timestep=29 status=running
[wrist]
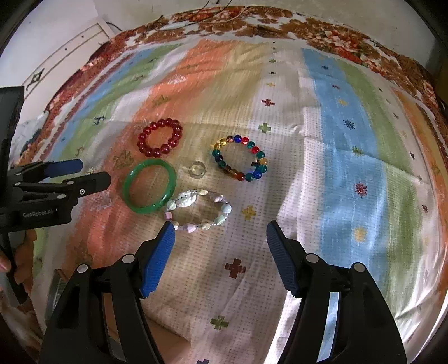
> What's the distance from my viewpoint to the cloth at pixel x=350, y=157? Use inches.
7.4in
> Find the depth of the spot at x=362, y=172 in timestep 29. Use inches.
7.0in
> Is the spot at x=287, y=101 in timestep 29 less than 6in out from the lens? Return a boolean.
false
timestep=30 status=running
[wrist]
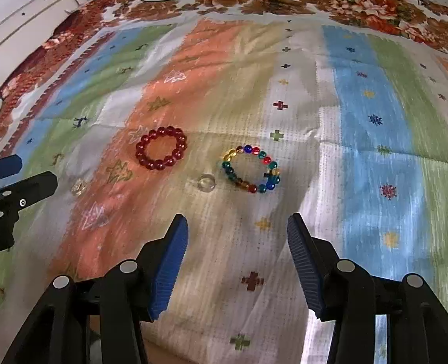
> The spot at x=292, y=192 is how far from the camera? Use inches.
9.7in
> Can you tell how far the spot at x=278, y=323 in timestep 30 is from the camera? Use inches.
7.0in
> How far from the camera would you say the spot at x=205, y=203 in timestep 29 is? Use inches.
7.2in
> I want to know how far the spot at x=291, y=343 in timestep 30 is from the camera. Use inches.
6.5in
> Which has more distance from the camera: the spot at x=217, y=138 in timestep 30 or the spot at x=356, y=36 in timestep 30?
the spot at x=356, y=36 in timestep 30
